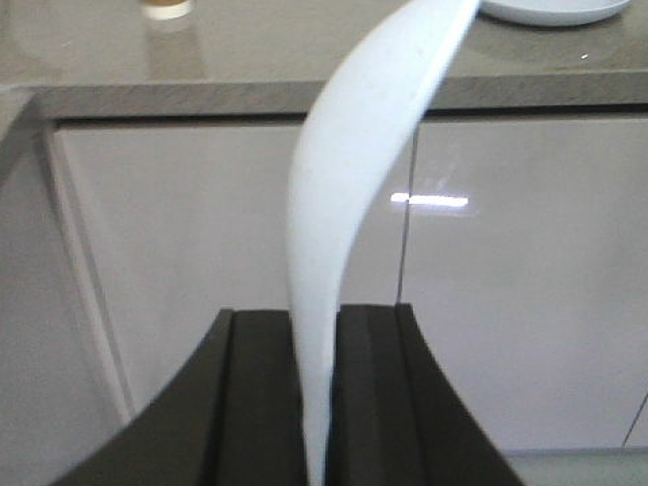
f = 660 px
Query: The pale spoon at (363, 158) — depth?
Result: I'd estimate 3.9 in.
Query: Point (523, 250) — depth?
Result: I'd estimate 34.5 in.
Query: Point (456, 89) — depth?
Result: I'd estimate 27.6 in.
